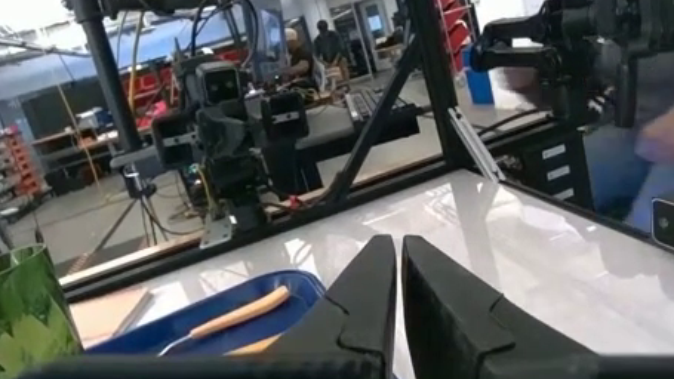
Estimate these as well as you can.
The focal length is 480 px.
Is the point at (x=199, y=73) at less than 100 cm from the camera?
(A) No (B) Yes
=> B
Is the point at (x=538, y=170) at less than 100 cm from the camera?
(A) No (B) Yes
=> B
Is the point at (x=145, y=350) at less than 91 cm from the camera?
(A) No (B) Yes
=> B
Is the point at (x=59, y=122) at less than 300 cm from the camera?
(A) Yes (B) No
=> B
Is the point at (x=317, y=0) at less than 170 cm from the camera?
(A) Yes (B) No
=> B
Is the point at (x=215, y=314) at less than 20 cm from the camera?
(A) No (B) Yes
=> A
Can you tell how far the point at (x=40, y=299) is from the camera?
(A) 40.7 cm (B) 89.4 cm
=> A
